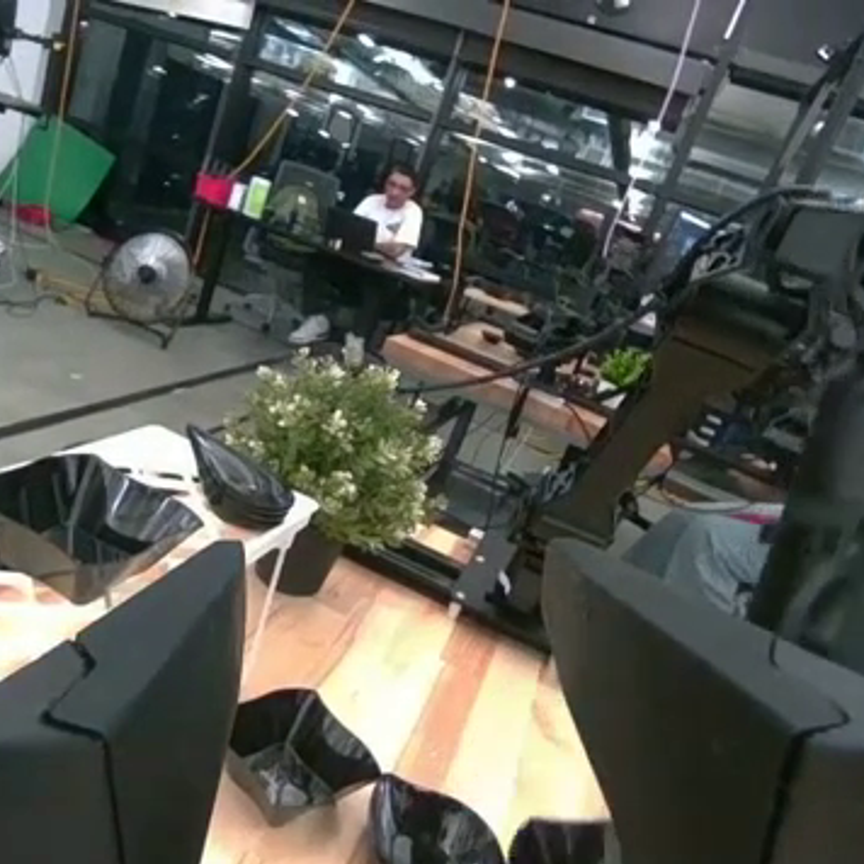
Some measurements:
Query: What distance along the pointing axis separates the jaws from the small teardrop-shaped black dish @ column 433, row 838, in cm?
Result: About 25.6 cm along the axis.
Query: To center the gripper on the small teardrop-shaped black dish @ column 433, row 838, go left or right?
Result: Pretty sure it's right.
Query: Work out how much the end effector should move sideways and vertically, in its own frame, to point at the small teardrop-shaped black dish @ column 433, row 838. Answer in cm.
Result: Move the gripper 5.0 cm to the right and 31.8 cm down.
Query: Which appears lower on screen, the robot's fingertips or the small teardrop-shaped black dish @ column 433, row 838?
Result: The small teardrop-shaped black dish @ column 433, row 838 is lower in the photo.
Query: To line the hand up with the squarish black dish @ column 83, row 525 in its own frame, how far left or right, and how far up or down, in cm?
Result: In the gripper's frame, pointing the fingers straight at the squarish black dish @ column 83, row 525 calls for a shift of 13.2 cm to the left and 11.4 cm down.
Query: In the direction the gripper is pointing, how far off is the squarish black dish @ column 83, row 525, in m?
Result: That'd be 0.254 m.
